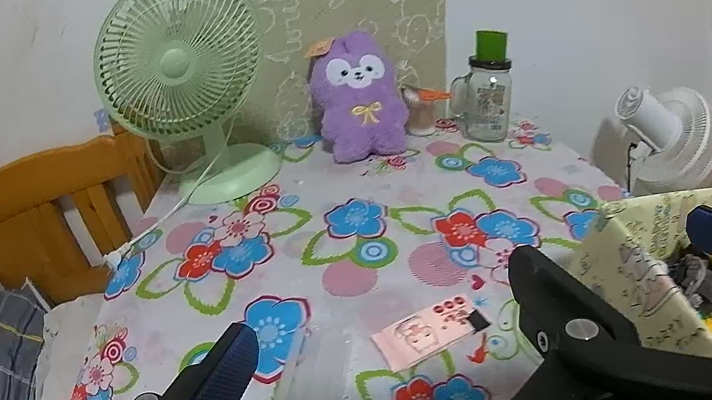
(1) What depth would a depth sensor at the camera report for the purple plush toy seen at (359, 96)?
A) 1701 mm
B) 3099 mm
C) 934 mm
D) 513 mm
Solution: D) 513 mm
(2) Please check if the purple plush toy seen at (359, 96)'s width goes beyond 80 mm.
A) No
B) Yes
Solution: B) Yes
